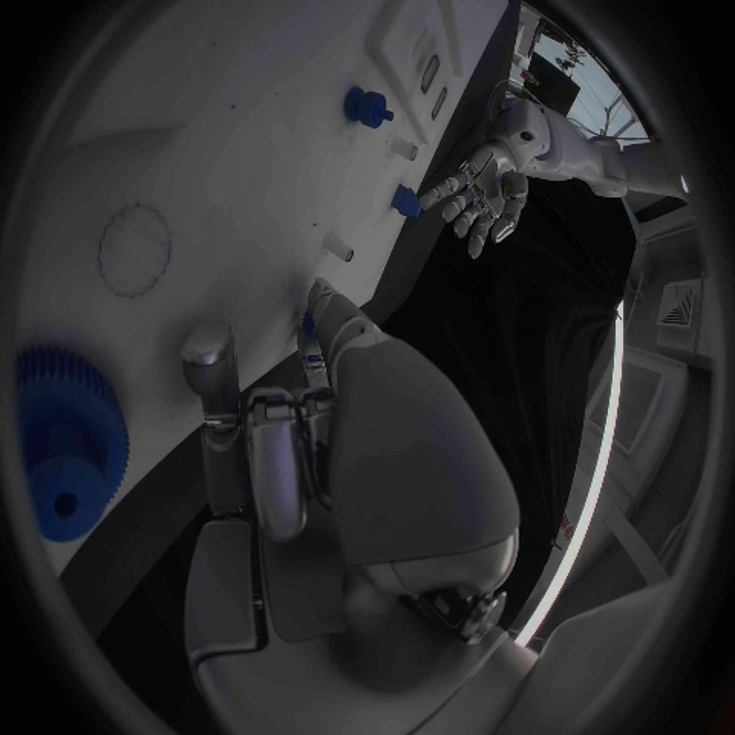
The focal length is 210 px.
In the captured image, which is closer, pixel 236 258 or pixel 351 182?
pixel 236 258

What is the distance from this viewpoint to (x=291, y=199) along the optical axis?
7.9 centimetres

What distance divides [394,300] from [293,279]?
15.15 inches

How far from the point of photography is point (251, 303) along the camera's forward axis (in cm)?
9.4

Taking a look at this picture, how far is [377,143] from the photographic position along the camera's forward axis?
3.88 inches

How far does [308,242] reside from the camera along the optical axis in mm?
106

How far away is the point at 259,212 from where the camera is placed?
0.224 ft

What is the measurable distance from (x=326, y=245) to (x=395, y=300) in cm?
39.4

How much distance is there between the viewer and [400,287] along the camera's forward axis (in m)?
0.444

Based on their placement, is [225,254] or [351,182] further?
[351,182]

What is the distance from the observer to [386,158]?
0.380 ft

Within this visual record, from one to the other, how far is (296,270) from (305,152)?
54mm

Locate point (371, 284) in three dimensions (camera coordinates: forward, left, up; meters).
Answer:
(0.249, -0.012, 0.083)

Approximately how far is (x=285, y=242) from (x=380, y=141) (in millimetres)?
82

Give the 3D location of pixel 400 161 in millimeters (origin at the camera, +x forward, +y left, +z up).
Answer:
(132, -31, 132)

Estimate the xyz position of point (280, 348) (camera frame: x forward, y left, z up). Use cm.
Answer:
(14.3, 5.9, 1.1)

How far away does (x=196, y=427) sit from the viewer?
0.314 ft

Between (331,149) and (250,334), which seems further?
(250,334)

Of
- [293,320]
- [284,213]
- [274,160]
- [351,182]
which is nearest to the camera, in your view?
[274,160]

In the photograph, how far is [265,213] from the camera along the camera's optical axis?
71 mm

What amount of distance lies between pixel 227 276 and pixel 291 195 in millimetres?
40

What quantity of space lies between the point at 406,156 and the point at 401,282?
324mm

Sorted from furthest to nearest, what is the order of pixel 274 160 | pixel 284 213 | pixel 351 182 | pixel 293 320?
pixel 293 320
pixel 351 182
pixel 284 213
pixel 274 160
